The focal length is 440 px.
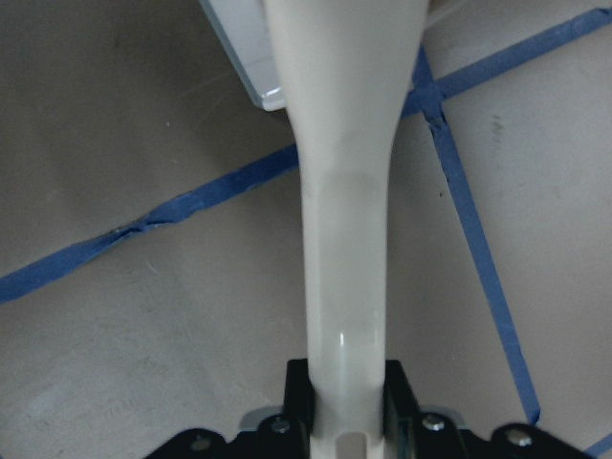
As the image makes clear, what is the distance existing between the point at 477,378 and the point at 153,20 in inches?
8.99

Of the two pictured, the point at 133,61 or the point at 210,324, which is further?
the point at 210,324

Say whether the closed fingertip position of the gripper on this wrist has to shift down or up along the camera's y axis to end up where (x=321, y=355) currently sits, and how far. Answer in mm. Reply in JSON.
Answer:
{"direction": "up", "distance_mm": 21}

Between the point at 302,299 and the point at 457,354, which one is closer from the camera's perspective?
the point at 302,299

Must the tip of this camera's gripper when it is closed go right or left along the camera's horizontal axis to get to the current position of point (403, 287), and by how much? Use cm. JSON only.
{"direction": "right", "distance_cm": 3.3}

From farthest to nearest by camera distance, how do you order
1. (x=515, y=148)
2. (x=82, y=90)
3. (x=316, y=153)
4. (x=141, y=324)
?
(x=515, y=148)
(x=141, y=324)
(x=82, y=90)
(x=316, y=153)

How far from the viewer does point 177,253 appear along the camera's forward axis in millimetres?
186

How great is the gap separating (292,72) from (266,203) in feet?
0.287

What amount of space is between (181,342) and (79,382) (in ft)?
0.143

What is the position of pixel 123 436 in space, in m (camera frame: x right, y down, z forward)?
(-0.081, 0.090, 0.195)

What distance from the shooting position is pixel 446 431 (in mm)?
110

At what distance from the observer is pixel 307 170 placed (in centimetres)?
12.0

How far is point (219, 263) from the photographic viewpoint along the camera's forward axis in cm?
19.1

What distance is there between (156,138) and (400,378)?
128 millimetres

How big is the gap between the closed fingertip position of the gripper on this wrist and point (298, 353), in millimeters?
51

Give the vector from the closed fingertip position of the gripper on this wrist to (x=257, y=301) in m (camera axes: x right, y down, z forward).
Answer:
(-0.035, -0.026, 0.038)

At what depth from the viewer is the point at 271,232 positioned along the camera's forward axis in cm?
19.5

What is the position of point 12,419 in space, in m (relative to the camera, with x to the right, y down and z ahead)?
(-0.122, 0.078, 0.182)

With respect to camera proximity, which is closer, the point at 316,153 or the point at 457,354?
the point at 316,153

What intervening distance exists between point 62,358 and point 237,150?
11.2cm

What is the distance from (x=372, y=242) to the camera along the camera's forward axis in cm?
12.2

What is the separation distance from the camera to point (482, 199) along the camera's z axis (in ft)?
0.715

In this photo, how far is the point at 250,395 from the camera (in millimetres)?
206

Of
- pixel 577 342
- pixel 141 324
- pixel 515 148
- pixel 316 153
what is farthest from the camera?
pixel 577 342

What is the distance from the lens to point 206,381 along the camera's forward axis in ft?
0.654

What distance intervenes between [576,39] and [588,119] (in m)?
0.040

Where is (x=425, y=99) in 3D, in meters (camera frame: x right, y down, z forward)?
(0.053, -0.060, 0.201)
